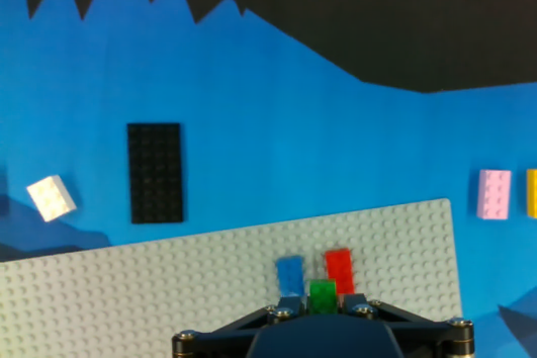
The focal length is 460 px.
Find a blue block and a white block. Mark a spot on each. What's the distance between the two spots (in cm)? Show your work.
Blue block: pixel (288, 263), depth: about 29.6 cm
White block: pixel (48, 191), depth: about 28.6 cm
Gap across the image: about 15.6 cm
Depth gap = 29.6 - 28.6 = 1.0 cm
Distance = sqrt(gap across the image^2 + depth gap^2) = sqrt(15.6^2 + 1.0^2) = 15.6 cm
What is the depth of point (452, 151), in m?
0.306
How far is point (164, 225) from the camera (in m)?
0.299
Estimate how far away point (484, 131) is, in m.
0.307
